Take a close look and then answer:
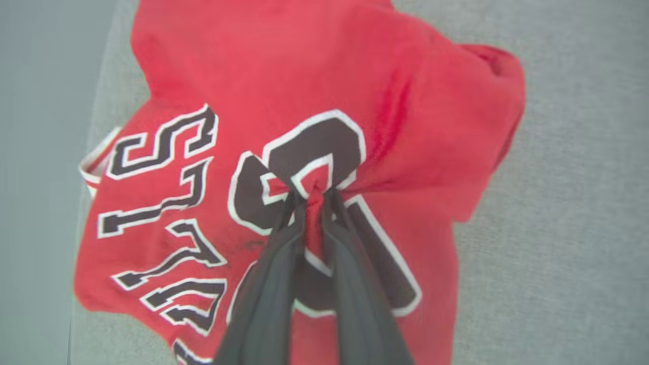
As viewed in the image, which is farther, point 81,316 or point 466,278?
point 81,316

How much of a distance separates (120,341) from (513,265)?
0.25m

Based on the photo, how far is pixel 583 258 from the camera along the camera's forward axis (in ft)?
0.44

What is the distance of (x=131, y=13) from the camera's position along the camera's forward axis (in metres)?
0.16

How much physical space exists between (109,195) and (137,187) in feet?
0.06

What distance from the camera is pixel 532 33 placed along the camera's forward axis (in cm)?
13.7

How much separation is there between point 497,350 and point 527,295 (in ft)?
0.12

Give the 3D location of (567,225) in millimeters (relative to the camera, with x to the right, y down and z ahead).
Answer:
(138, 29, 133)

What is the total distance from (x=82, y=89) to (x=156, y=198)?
0.324ft

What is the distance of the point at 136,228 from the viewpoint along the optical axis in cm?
13.8

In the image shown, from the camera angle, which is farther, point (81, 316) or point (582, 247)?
point (81, 316)

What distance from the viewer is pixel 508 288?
13.5 cm

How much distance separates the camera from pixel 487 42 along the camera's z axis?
13.7 cm

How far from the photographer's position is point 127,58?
0.15 meters

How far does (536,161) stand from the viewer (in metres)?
0.13

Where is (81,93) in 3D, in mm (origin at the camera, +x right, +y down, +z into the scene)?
(-161, -54, 159)

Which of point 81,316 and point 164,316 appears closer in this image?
point 164,316
